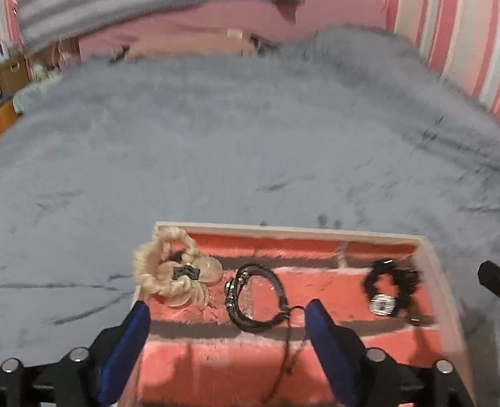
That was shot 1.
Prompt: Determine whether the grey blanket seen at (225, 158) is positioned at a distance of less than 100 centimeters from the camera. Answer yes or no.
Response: Yes

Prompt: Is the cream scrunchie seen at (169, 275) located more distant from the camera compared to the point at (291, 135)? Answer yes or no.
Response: No

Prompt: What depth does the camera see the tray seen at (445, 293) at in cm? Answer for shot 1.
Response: 22.5

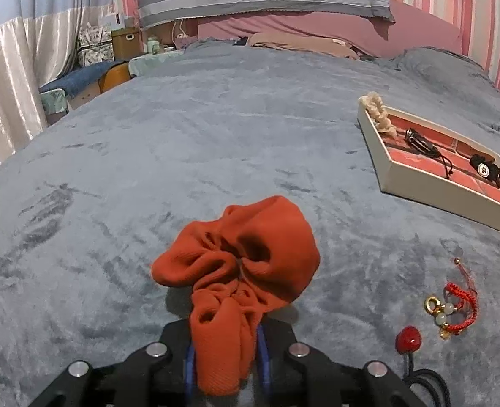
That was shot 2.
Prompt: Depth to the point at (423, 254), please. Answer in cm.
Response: 17.3

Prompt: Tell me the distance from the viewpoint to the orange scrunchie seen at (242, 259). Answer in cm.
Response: 10.3

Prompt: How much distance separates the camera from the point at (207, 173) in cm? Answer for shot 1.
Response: 38.2

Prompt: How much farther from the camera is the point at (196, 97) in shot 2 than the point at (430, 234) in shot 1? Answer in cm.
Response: 12.1

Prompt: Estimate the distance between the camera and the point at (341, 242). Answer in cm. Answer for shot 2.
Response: 18.2

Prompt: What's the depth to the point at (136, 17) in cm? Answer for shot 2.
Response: 150.4

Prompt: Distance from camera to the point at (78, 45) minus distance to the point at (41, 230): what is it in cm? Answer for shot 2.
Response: 112.2

